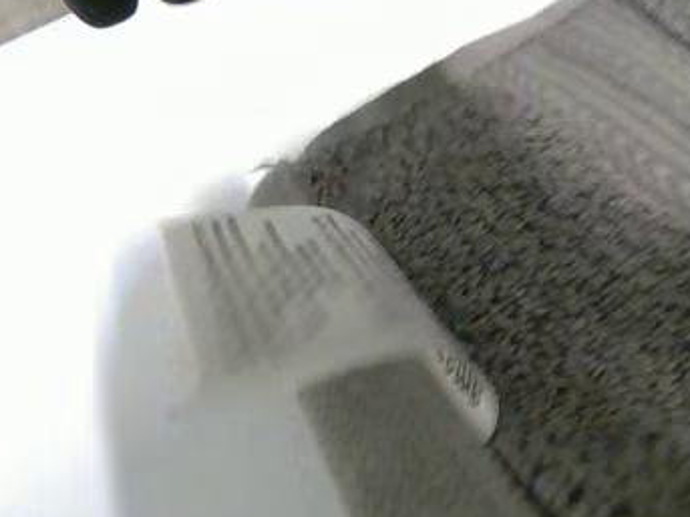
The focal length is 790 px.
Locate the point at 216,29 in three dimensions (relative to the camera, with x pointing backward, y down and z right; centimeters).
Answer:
(-41.9, -12.1, -6.7)

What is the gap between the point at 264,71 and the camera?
1.172 feet

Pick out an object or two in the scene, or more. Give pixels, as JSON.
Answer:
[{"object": "small white printed label", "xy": [304, 306]}]

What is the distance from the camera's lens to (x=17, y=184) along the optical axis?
35.2cm

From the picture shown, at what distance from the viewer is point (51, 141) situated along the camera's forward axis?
37.4cm

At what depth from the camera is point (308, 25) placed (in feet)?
1.25

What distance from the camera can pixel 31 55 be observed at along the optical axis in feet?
1.61

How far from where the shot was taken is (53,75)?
0.45 metres

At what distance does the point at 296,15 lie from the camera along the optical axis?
0.40 m

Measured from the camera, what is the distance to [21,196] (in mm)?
341

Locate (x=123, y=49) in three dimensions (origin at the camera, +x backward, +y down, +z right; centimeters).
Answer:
(-44.0, -11.5, -12.1)
